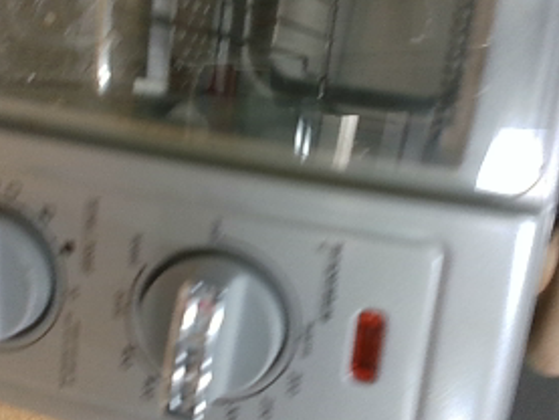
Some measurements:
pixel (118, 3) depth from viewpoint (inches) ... 6.3
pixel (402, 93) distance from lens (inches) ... 6.0
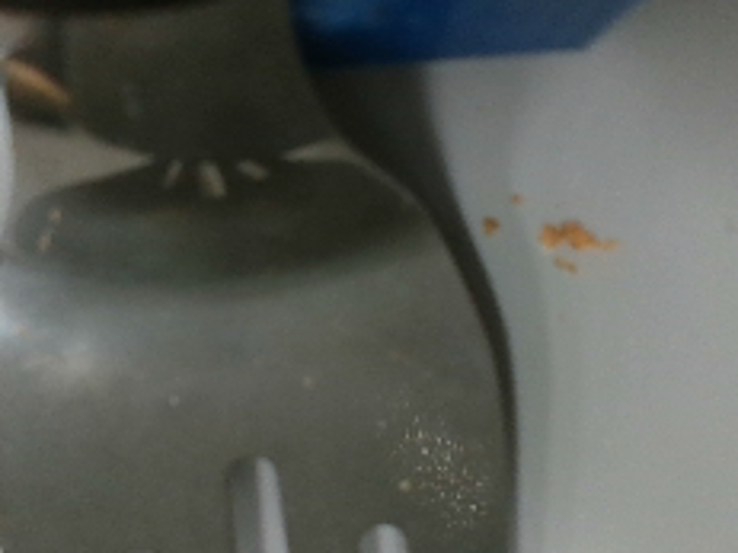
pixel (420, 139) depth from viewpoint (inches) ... 3.0
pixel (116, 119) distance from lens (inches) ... 2.7
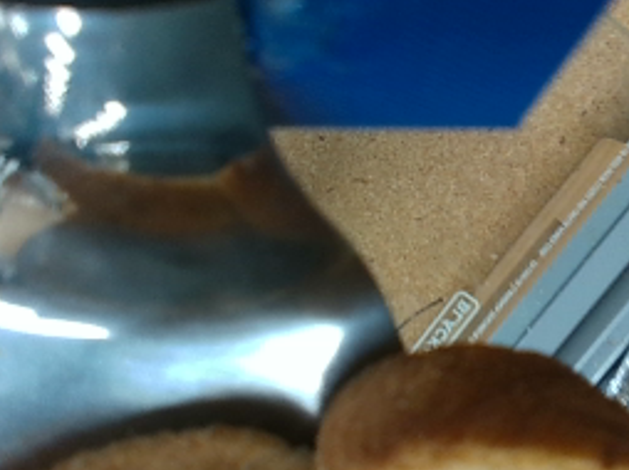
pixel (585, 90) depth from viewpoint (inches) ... 13.4
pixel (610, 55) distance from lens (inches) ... 13.3
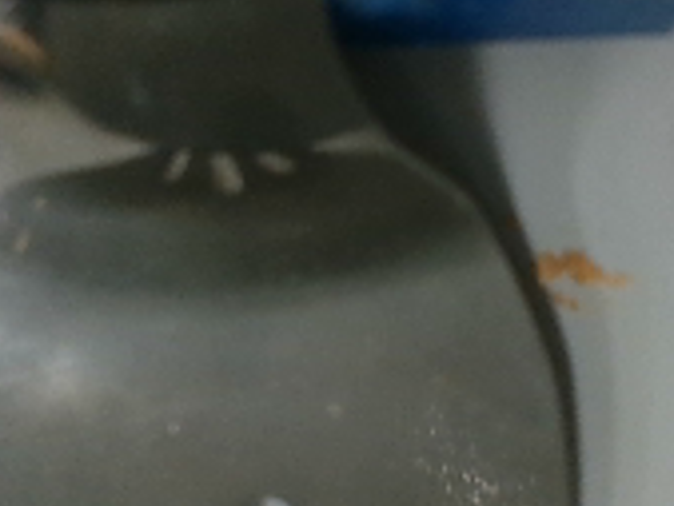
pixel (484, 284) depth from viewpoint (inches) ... 3.0
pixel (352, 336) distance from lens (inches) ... 3.0
